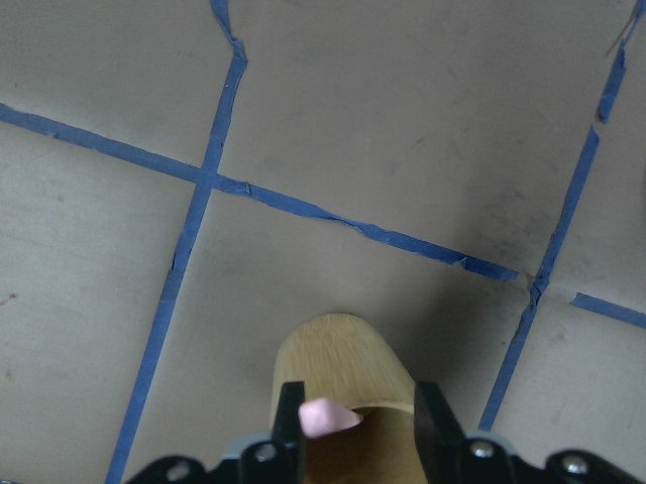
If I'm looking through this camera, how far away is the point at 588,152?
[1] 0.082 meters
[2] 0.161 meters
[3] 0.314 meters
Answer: [3]
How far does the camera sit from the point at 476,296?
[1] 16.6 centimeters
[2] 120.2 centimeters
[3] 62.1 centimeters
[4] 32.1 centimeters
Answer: [4]
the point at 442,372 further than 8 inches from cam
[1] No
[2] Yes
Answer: [2]
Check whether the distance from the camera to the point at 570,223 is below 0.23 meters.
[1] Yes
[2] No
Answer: [2]
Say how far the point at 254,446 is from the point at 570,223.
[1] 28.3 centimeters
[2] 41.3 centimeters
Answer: [1]
